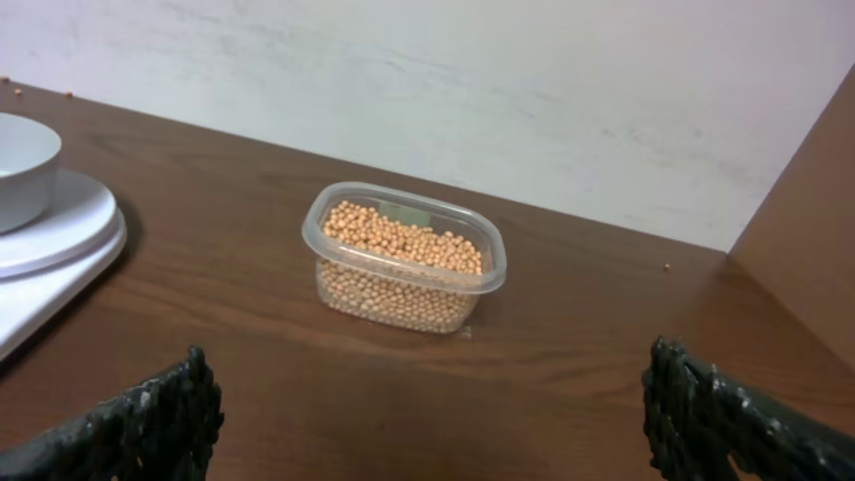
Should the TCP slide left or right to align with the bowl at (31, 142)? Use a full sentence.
To bring the tool in line with the bowl at (31, 142), nudge it left.
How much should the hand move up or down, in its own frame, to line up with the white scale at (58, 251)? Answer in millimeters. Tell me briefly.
Go 51 millimeters down.
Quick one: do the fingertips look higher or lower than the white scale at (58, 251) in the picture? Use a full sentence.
In the picture, the fingertips appear lower than the white scale at (58, 251).
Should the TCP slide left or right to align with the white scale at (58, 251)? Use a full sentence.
To bring the tool in line with the white scale at (58, 251), nudge it left.
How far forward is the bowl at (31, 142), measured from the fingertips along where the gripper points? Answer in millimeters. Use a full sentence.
Measured along the approach axis, the fingertips are short of the bowl at (31, 142) by 219 millimeters.
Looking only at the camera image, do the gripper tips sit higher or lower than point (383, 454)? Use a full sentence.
In the camera image, the gripper tips appear higher than point (383, 454).
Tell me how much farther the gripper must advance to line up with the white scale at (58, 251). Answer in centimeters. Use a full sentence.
The axial distance from the jaws to the white scale at (58, 251) is 17.4 centimeters.
